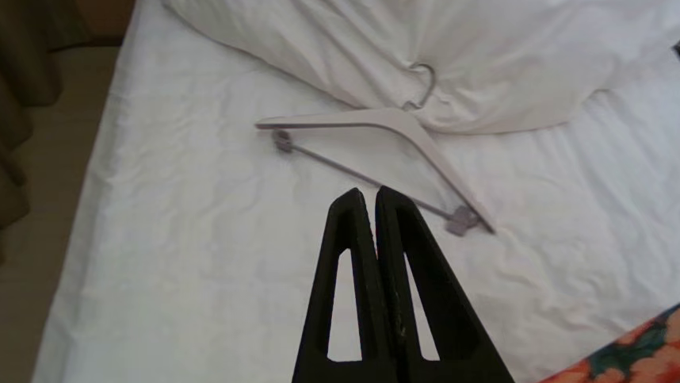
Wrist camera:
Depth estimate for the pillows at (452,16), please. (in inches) 34.2 inches
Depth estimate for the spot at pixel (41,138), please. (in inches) 69.8 inches
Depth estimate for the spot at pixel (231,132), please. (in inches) 36.6 inches
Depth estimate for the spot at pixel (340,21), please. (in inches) 36.1 inches
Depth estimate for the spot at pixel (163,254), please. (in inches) 30.0 inches
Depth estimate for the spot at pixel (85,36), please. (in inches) 76.9 inches
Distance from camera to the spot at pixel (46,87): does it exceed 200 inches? nope
